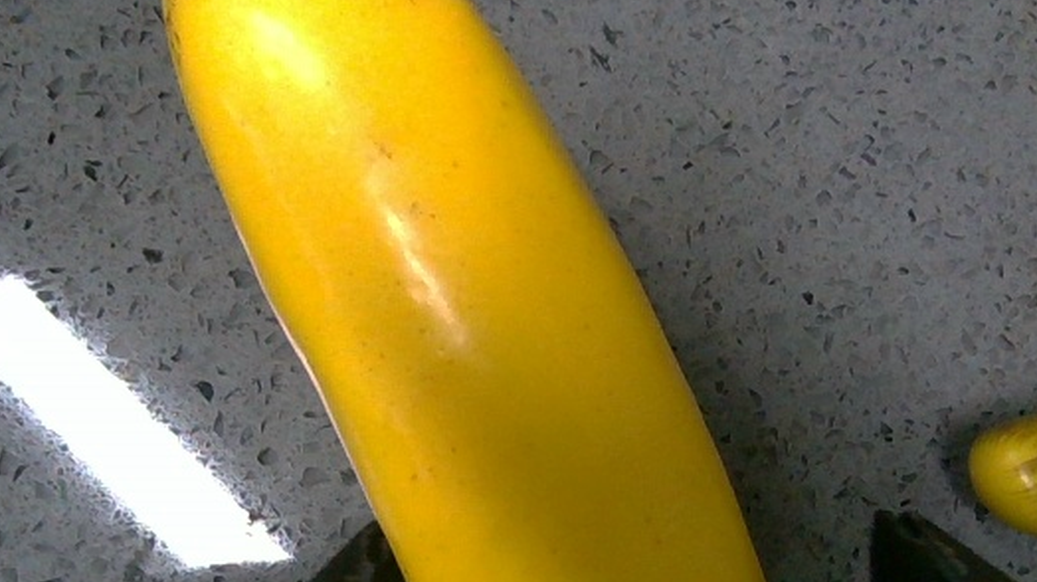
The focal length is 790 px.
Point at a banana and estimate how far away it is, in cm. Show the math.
Pixel: (452, 284)
Edge pixels: (332, 415), (639, 289)
Size in pixels = √((639 − 332)² + (415 − 289)²) = 332 px
Actual size ≈ 3.5 cm
Distance = focal length × actual size ÷ size in pixels = 790 × 3.5 ÷ 332 = 8.3 cm
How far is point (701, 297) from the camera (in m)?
0.121
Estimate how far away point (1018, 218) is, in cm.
13.2
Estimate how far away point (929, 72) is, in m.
0.132
